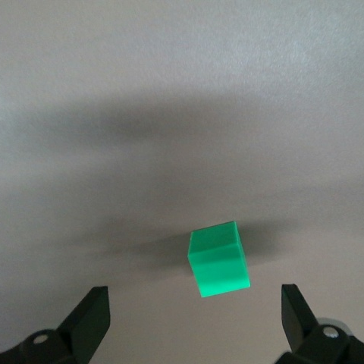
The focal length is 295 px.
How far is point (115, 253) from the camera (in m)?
0.23
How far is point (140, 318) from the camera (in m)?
0.25
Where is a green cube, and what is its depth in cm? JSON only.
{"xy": [217, 258], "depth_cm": 19.1}
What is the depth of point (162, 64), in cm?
18.2
